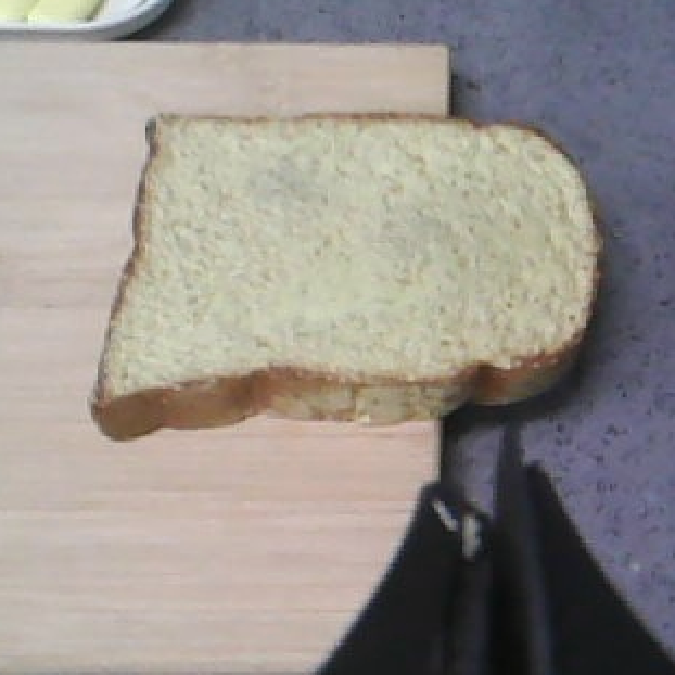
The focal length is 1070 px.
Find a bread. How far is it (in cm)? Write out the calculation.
Position in the image: (376, 270)
Opposite edges: (122, 276), (595, 276)
Span in pixels = 595 - 122 = 473 px
Physical span: about 13.9 cm
Depth = focal length * physical span / span in pixels = 1070 * 13.9 / 473 = 31.4 cm
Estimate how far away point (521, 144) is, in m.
0.351
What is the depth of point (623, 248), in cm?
36.7
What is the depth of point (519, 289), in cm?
31.3
